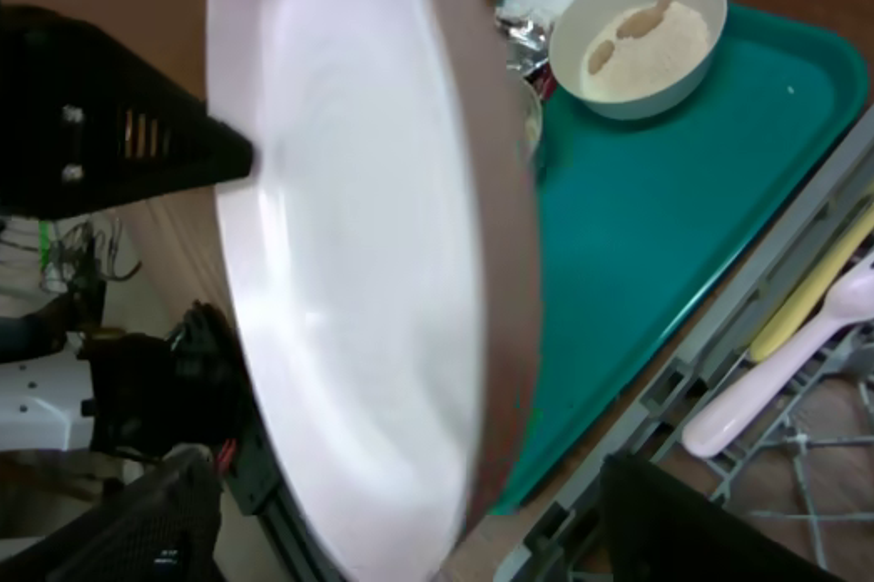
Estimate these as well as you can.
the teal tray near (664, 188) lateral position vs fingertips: Right: 7 inches
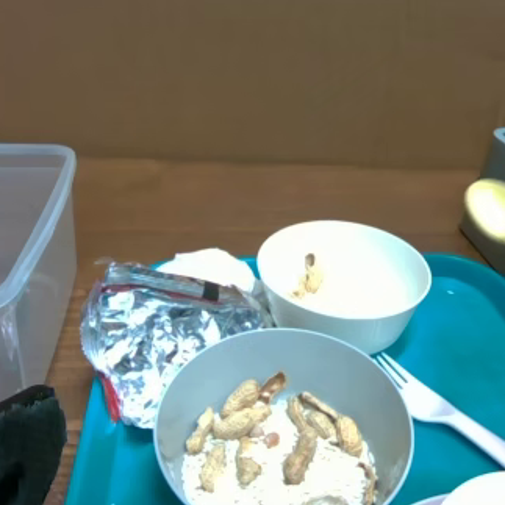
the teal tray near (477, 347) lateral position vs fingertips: Right: 5 inches
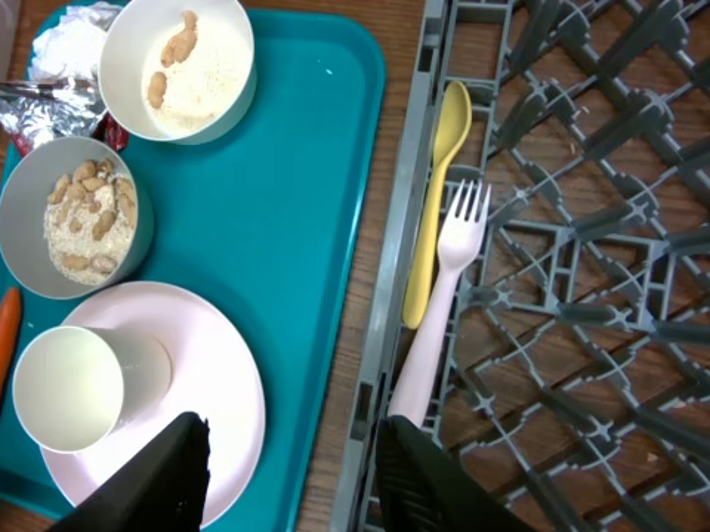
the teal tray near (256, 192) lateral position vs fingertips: Left: 1 inch
